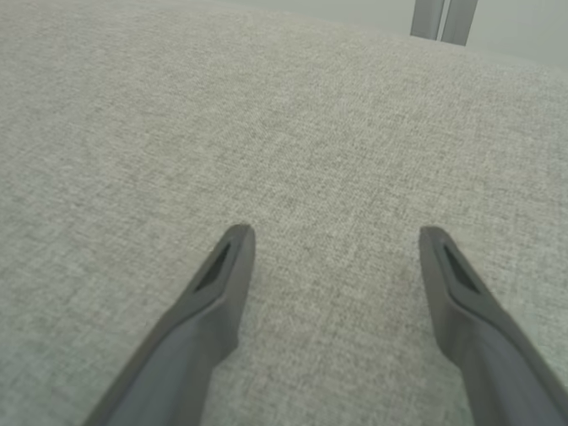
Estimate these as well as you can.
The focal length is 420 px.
Estimate the distance from the camera to the surface at (365, 213).
Answer: approx. 4.9 inches
which one closer to camera, the surface at (164, 403) or the surface at (538, 342)?
Answer: the surface at (164, 403)
From the camera, how far is the surface at (265, 286)?
Answer: approx. 4.2 inches
What is the Euclidean distance between the surface at (89, 338) and the surface at (538, 342)?
Answer: approx. 4.1 inches
Give the 3D distance separating the surface at (365, 213) and the surface at (265, 286).
Answer: approx. 1.5 inches
How far back from the lens is the surface at (89, 338)?
Answer: approx. 3.9 inches
What's the 3D distance the surface at (368, 231) to the surface at (164, 403)?
Answer: approx. 2.8 inches
